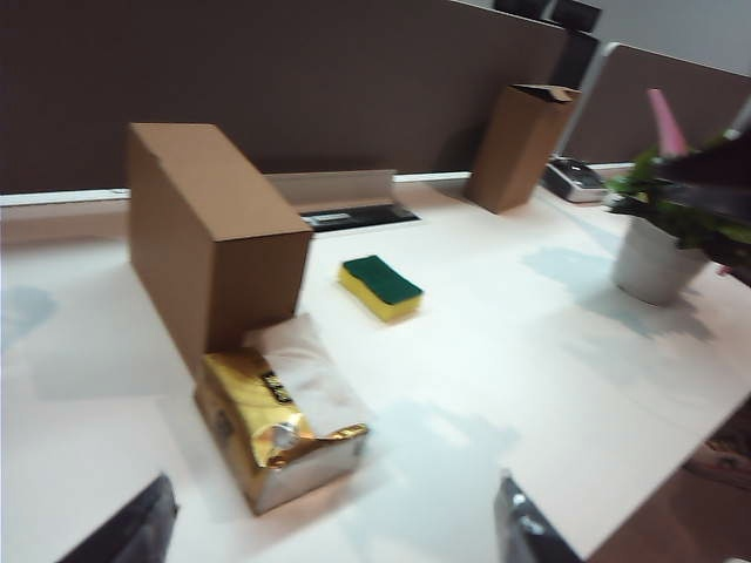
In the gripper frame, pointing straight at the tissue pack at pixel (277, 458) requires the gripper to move down.
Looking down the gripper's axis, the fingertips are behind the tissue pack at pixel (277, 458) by 23 centimeters.
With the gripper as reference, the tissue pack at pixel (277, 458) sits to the left.
